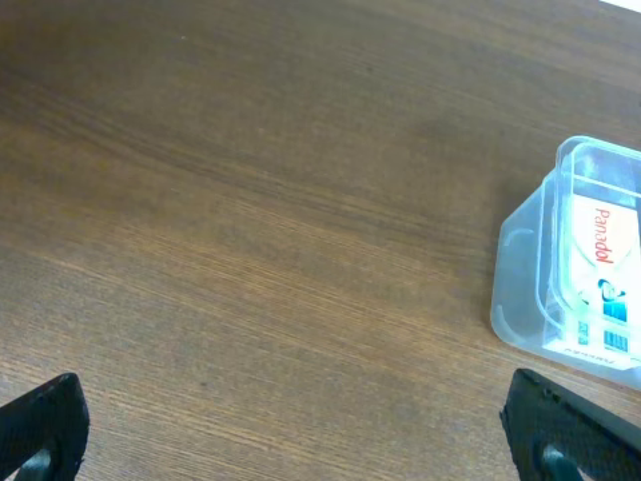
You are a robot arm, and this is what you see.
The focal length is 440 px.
how much farther the surface at (118, 63) is than the surface at (413, 409) (mm): 86
how much farther the surface at (306, 79) is than the surface at (10, 456) (mm): 350
how much farther the surface at (103, 92) is than the surface at (637, 365) (mm): 81
viewer distance to the surface at (182, 190) (mm): 345
dist the surface at (10, 456) to the surface at (118, 63) (mm): 402
